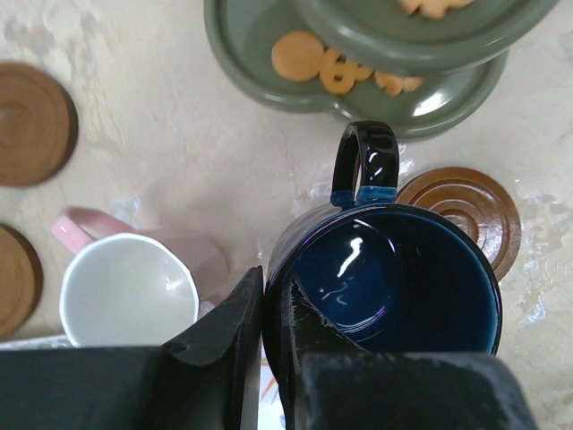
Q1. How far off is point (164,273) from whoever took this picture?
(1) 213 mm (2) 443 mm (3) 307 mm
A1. 3

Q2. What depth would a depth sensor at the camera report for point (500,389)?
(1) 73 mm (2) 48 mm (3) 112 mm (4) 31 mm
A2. 4

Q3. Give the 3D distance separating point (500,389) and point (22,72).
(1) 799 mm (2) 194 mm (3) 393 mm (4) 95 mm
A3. 3

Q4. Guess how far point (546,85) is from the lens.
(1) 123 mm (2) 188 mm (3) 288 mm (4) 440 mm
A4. 3

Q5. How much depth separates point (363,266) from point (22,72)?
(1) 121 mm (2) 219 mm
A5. 1

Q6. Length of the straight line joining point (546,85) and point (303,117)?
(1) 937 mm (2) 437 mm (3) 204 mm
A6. 3

